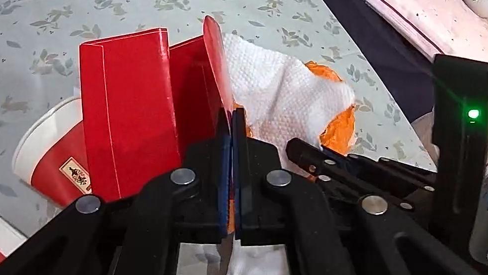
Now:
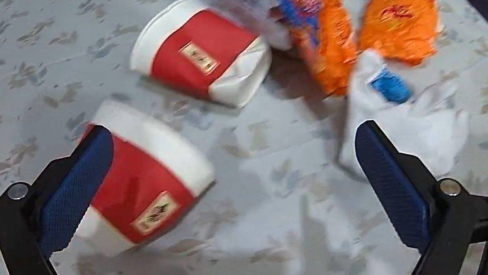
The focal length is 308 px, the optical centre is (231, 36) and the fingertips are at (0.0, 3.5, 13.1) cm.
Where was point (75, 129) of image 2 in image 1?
out of view
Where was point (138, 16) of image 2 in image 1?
[28, 89]
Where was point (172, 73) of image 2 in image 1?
[52, 190]
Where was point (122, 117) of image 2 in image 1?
[0, 229]
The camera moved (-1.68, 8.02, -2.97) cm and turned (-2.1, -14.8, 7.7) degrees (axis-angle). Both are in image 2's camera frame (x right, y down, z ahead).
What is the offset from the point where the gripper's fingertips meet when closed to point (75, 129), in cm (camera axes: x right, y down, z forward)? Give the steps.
Same point in image 1: out of view, so can't triangulate
Depth by eye ≈ 21.1 cm
Right of the camera ≈ -12.3 cm
Down from the camera ≈ 7.3 cm
From the fingertips = (right, down, depth) - fingertips = (-12.3, 7.3, 21.1) - (0.0, 3.5, 13.1) = (-12.3, 3.8, 8.0) cm
Between the fingers? no
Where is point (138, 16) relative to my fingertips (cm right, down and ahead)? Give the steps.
Same point in image 1: (28, 89)
Lens distortion: too large to triangulate
Depth by eye ≈ 30.3 cm
Right of the camera ≈ -9.5 cm
Down from the camera ≈ -2.0 cm
From the fingertips = (right, down, depth) - fingertips = (-9.5, -2.0, 30.3) - (0.0, 3.5, 13.1) = (-9.5, -5.5, 17.2) cm
Between the fingers? no
